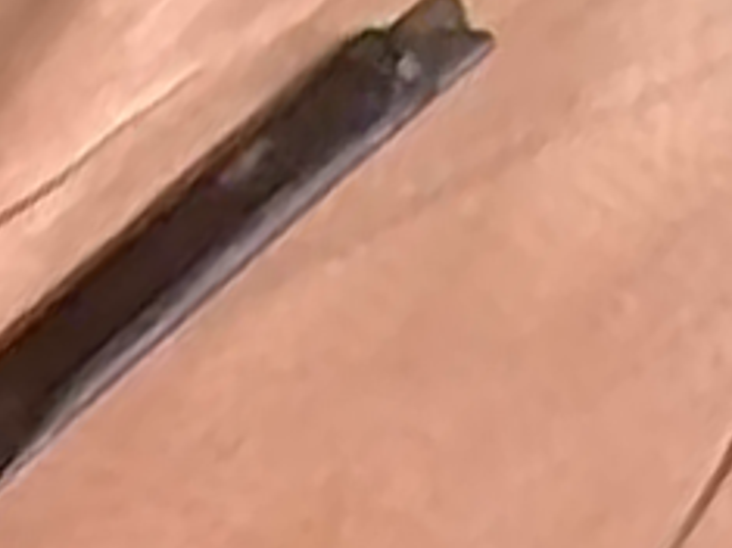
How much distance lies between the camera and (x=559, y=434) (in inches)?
19.67

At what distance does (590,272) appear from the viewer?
20.25 inches

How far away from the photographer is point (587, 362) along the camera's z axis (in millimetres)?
506

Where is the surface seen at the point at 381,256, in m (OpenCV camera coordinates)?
(0.003, -0.004, 0.512)

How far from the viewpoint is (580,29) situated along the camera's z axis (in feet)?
1.750

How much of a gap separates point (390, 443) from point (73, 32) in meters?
0.116

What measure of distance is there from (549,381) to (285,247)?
6.3cm

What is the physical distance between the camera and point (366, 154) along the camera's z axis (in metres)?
0.520

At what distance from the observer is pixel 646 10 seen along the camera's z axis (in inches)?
21.11

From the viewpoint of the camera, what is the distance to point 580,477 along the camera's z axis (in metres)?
0.496

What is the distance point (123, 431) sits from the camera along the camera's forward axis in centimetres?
49.6

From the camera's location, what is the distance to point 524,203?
0.519 meters

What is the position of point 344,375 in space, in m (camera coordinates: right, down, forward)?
(-0.005, 0.021, 0.503)

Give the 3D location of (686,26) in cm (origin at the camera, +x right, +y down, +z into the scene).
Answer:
(7.2, -5.6, 53.5)

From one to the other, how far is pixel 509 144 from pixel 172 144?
0.074 m
